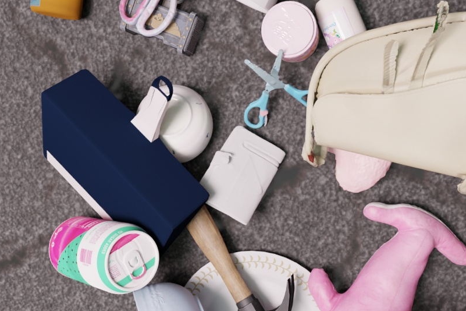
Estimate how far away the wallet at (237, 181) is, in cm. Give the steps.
Opposite edges: (260, 136), (219, 211)
Real size ≈ 11.2 cm
Size in pixels = √((260 − 219)² + (211 − 136)²) = 85 px
Focal length ≈ 530 px
Distance = focal length × real size / size in pixels = 530 × 11.2 / 85 = 69.8 cm
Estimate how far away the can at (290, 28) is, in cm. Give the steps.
Opposite edges: (290, 0), (290, 62)
Real size ≈ 7.7 cm
Size in pixels = 62 − 0 = 62 px
Distance = focal length × real size / size in pixels = 530 × 7.7 / 62 = 65.8 cm
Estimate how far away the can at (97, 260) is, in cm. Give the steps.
Opposite edges: (48, 246), (158, 265)
Real size ≈ 14.8 cm
Size in pixels = √((158 − 48)² + (265 − 246)²) = 112 px
Distance = focal length × real size / size in pixels = 530 × 14.8 / 112 = 70.0 cm
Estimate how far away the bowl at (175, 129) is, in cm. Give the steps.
Opposite edges: (149, 88), (202, 151)
Real size ≈ 11.0 cm
Size in pixels = √((202 − 149)² + (151 − 88)²) = 82 px
Distance = focal length × real size / size in pixels = 530 × 11.0 / 82 = 71.1 cm
